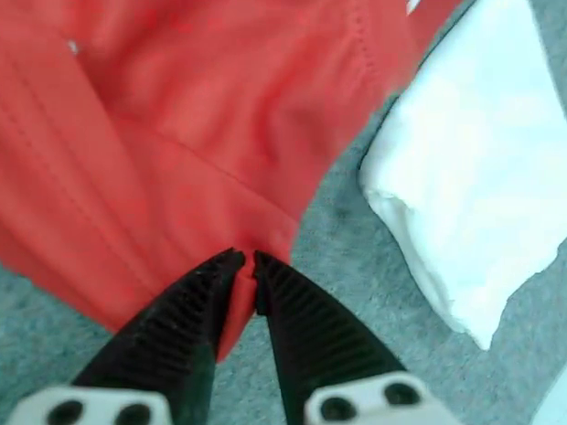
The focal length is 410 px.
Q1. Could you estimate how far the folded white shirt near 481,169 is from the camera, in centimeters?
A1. 22.7 centimeters

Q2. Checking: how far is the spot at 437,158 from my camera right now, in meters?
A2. 0.202 meters

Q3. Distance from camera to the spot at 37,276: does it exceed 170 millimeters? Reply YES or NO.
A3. NO

